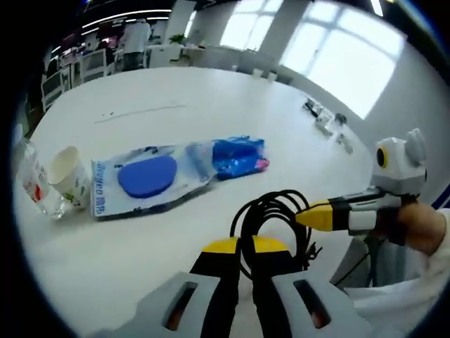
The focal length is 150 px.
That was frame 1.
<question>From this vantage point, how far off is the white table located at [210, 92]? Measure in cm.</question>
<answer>53.1</answer>
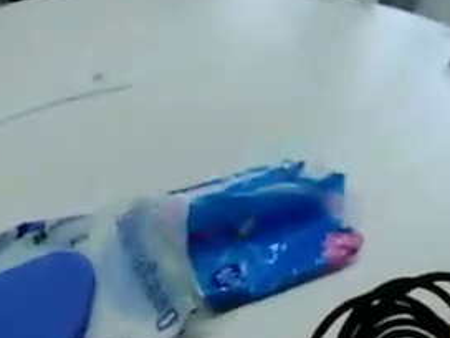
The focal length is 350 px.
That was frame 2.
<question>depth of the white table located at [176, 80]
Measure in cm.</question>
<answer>42.0</answer>
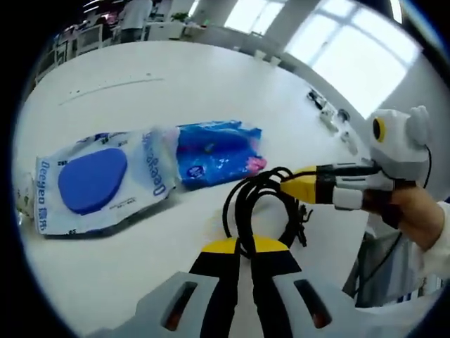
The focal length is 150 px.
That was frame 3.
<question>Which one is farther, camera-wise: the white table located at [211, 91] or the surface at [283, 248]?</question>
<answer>white table located at [211, 91]</answer>
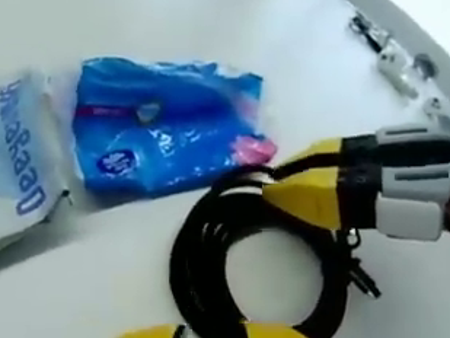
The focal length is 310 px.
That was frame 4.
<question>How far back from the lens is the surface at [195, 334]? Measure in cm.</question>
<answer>12.5</answer>
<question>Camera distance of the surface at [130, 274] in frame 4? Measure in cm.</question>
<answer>12.9</answer>
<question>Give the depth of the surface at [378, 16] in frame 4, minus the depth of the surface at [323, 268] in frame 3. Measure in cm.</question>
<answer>161.6</answer>
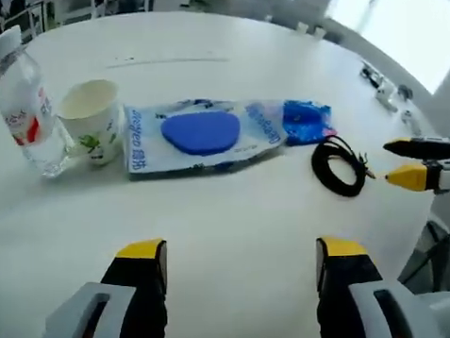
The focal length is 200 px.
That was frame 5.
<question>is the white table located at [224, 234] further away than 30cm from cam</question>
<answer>no</answer>
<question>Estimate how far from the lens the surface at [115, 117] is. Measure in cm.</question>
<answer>18.3</answer>
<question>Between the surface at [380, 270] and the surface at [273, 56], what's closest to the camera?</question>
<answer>surface at [380, 270]</answer>
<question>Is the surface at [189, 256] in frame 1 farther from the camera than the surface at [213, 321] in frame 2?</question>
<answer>no</answer>
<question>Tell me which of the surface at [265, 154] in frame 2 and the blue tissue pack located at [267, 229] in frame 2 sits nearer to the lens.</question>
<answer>blue tissue pack located at [267, 229] in frame 2</answer>
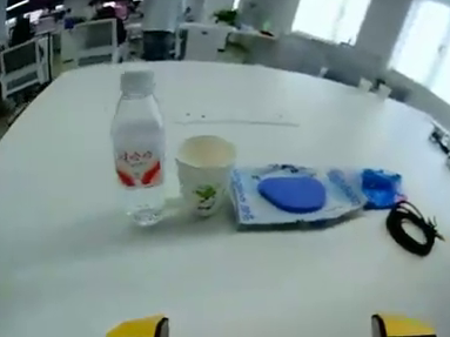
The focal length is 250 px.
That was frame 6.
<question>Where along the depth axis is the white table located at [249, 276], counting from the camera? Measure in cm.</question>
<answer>24.5</answer>
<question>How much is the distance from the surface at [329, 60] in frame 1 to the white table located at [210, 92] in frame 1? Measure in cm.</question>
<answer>217.1</answer>
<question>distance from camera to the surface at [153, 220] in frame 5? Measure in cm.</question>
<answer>19.0</answer>
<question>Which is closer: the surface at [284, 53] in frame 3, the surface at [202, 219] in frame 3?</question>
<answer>surface at [202, 219] in frame 3</answer>
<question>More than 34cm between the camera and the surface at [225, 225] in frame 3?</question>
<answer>no</answer>
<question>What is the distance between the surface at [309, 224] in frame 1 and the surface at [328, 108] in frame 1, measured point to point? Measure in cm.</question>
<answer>225.0</answer>
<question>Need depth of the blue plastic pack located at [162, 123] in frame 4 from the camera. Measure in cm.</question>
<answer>17.9</answer>
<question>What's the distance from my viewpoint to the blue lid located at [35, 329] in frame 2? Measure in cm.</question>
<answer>17.1</answer>
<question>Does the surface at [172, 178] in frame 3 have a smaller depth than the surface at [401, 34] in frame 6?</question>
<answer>yes</answer>
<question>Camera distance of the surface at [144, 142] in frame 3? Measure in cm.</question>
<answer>15.6</answer>
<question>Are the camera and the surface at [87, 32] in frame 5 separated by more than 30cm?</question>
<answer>yes</answer>
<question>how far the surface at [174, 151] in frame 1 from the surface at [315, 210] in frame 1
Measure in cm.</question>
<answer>24.9</answer>
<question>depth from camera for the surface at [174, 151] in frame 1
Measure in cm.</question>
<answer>26.2</answer>
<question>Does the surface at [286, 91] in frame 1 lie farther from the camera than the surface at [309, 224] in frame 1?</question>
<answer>yes</answer>
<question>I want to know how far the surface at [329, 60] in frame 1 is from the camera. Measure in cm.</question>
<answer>143.1</answer>
